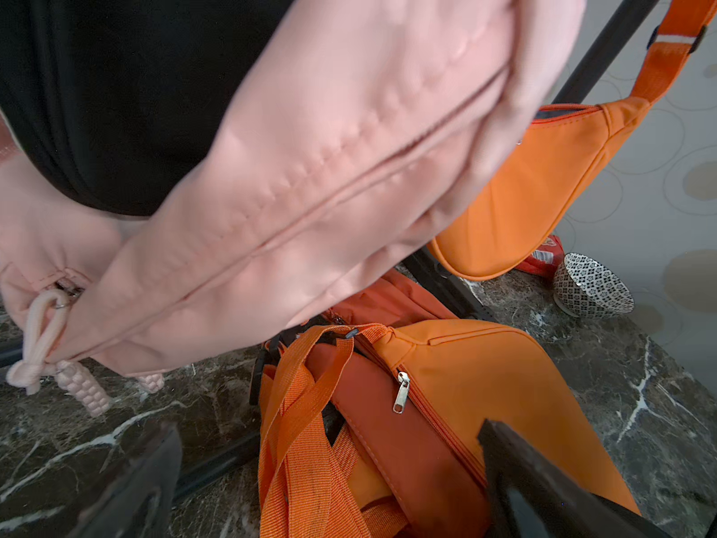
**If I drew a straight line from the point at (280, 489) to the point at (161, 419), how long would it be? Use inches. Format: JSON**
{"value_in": 5.5}

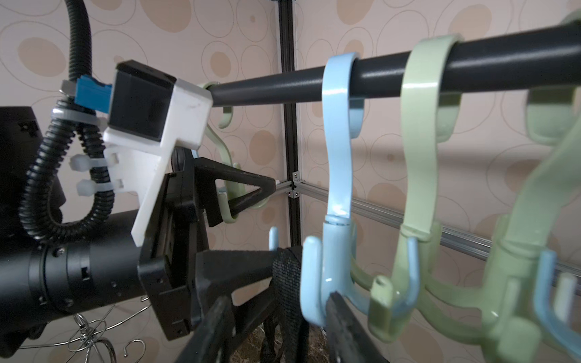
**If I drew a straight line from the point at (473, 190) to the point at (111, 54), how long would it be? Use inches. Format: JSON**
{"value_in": 28.9}

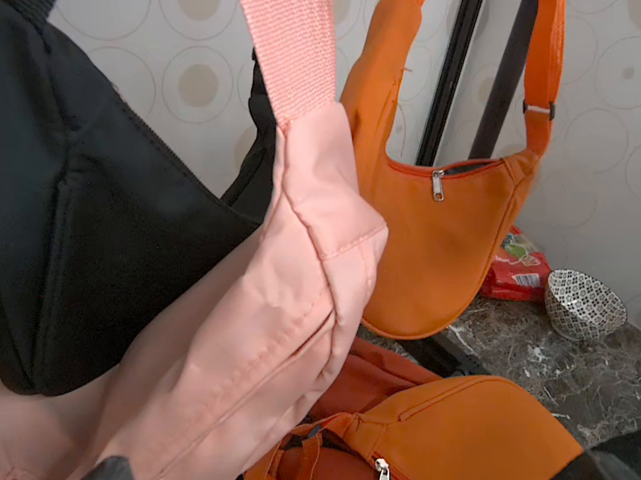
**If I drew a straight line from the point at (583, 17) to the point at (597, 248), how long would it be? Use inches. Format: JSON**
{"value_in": 15.1}

